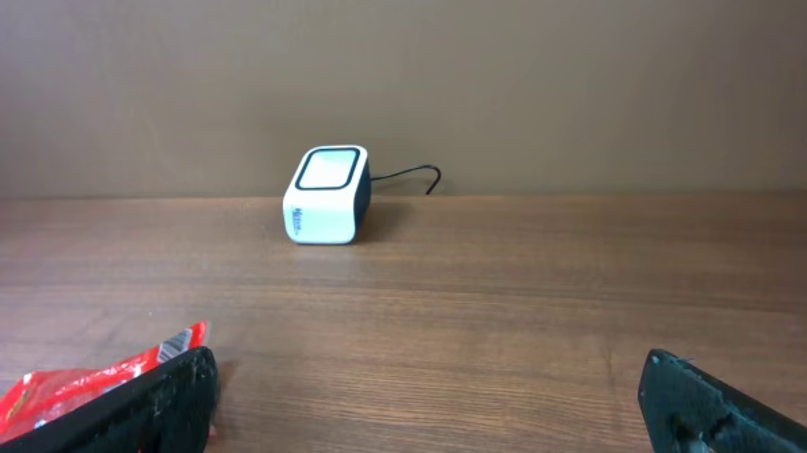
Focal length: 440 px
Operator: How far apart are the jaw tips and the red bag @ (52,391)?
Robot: 0.348 m.
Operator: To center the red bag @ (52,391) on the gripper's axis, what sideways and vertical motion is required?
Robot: 0.264 m to the left, 0.171 m down.
